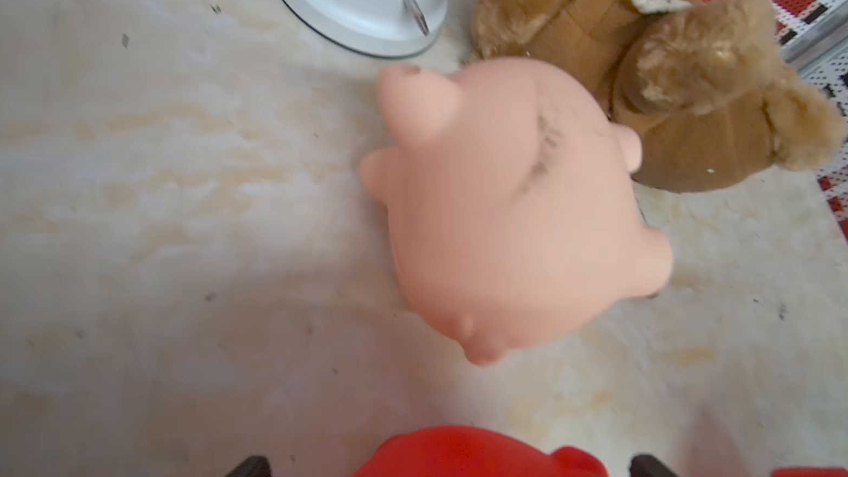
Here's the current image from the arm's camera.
(1) Say the depth of the pale pink piggy bank.
Solution: 11.8cm
(2) From this photo, how wide is the pale pink piggy bank?
Solution: 11.2cm
